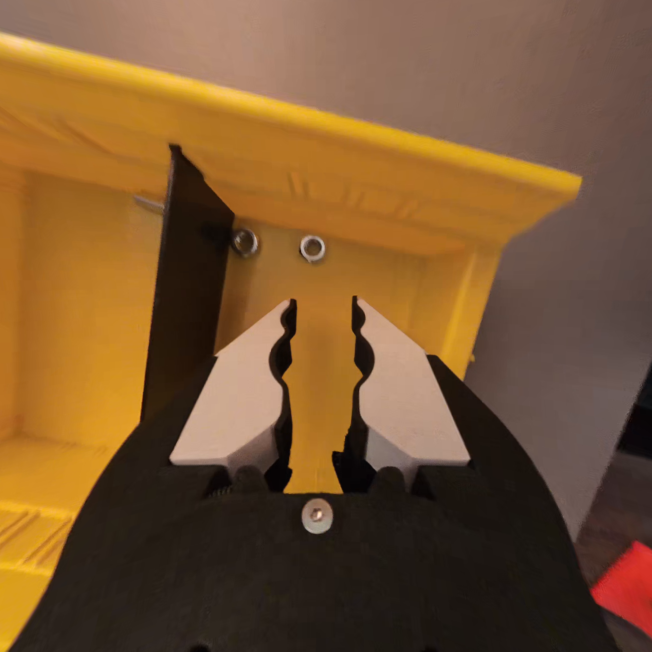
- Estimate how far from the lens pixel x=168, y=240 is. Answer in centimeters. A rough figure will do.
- 11 cm.
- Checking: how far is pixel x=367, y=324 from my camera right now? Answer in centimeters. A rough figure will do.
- 11 cm.
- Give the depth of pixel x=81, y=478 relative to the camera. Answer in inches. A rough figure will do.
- 7 in.
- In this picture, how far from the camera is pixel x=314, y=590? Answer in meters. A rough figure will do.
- 0.04 m.
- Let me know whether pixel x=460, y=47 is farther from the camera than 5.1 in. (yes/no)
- Yes.
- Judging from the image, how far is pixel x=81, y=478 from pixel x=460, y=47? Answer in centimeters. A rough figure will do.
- 36 cm.
